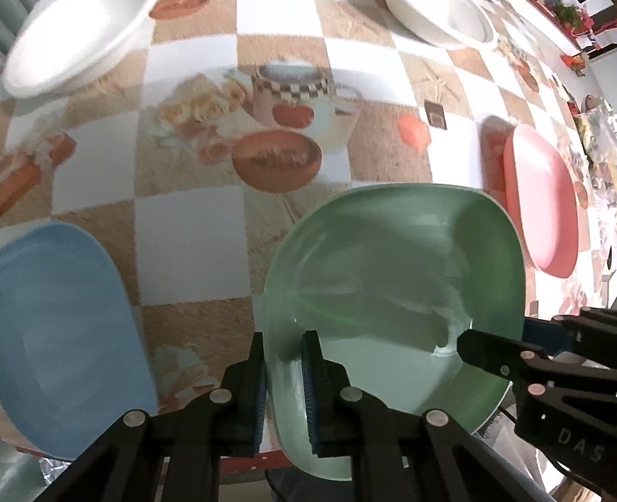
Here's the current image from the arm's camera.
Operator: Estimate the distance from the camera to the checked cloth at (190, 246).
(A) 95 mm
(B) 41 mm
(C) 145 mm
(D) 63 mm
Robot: (C) 145 mm
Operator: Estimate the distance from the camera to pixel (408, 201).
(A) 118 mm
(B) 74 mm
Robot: (A) 118 mm
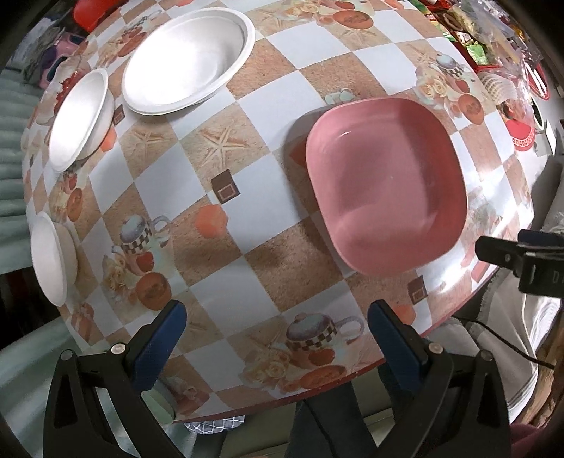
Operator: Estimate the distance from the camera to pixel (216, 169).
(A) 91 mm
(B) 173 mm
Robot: (B) 173 mm
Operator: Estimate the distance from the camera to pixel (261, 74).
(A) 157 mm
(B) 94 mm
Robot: (A) 157 mm
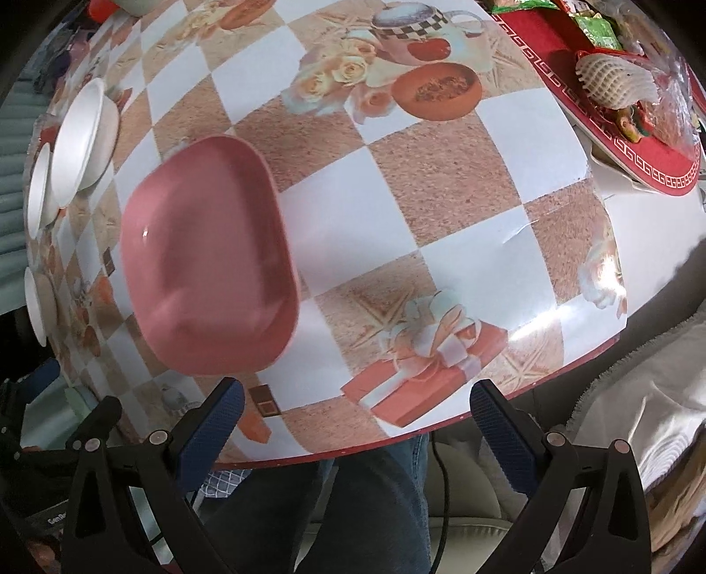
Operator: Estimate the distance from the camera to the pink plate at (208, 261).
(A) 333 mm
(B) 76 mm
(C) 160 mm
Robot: (C) 160 mm
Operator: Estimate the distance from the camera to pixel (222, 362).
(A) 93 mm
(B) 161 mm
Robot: (B) 161 mm
